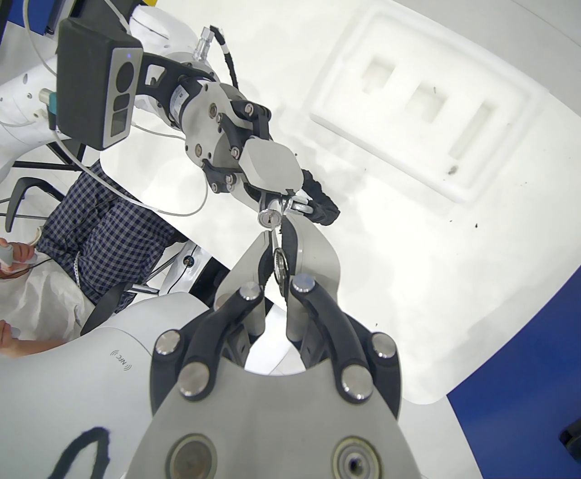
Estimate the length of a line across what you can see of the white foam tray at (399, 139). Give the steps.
Actual size ~ 22.7 cm
Edge pixels: (388, 163), (461, 36)
Size in pixels = sqrt((461 - 388)**2 + (163 - 36)**2) = 146 px
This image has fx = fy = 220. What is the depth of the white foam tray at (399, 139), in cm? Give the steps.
Distance = focal length * actual size / size in pixels = 220 * 22.7 / 146 = 34.2 cm
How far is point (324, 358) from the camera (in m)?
0.07
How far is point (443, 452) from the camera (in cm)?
105.5
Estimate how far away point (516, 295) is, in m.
0.36
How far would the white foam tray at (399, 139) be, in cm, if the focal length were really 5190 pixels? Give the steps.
Distance = focal length * actual size / size in pixels = 5190 * 22.7 / 146 = 806.9 cm
